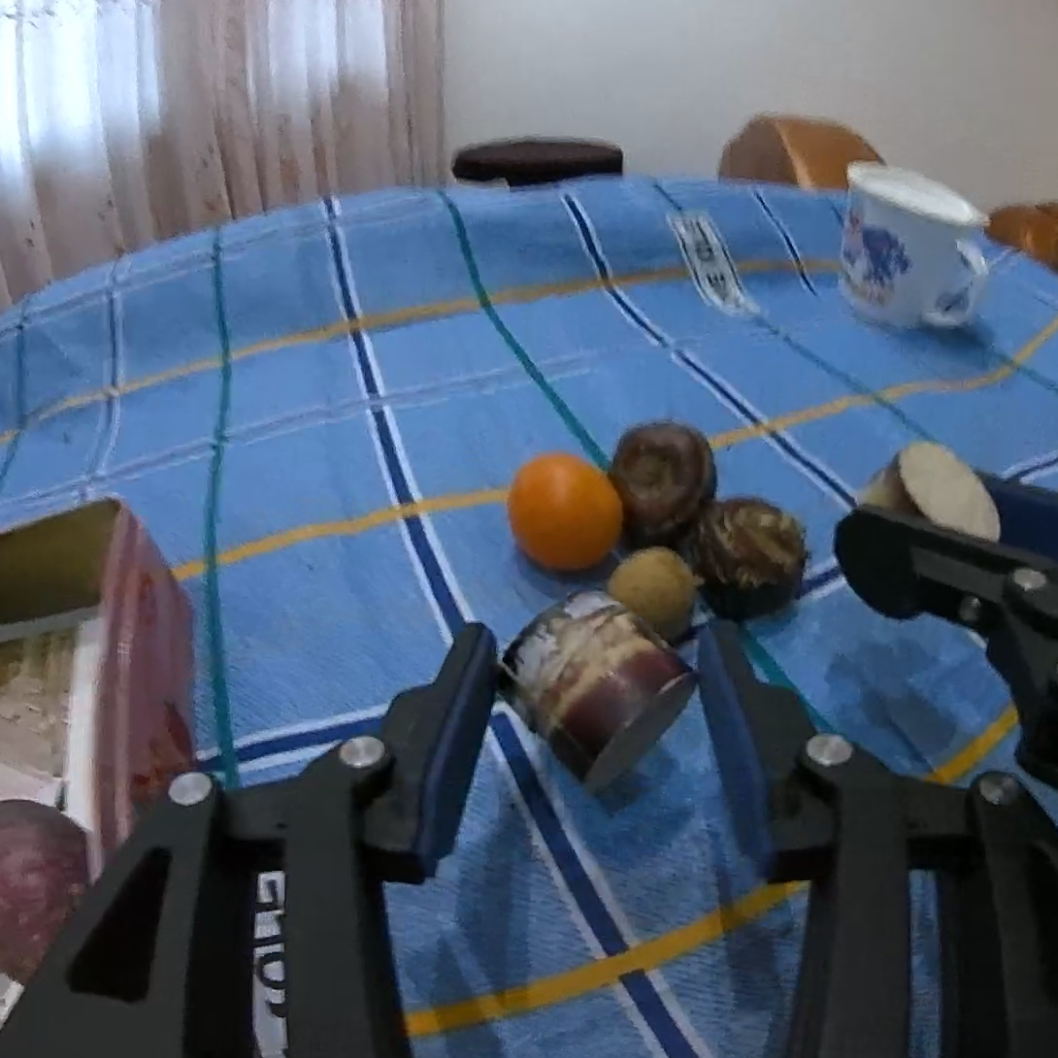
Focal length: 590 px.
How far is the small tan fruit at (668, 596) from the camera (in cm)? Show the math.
True span ≈ 2.6 cm
Opposite edges: (624, 559), (693, 617)
Span in pixels = √((693 - 624)² + (617 - 559)²) = 90 px
Distance = focal length × true span / span in pixels = 590 × 2.6 / 90 = 17.0 cm
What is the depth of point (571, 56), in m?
1.927
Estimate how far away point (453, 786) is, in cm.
8.1
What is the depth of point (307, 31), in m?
1.154
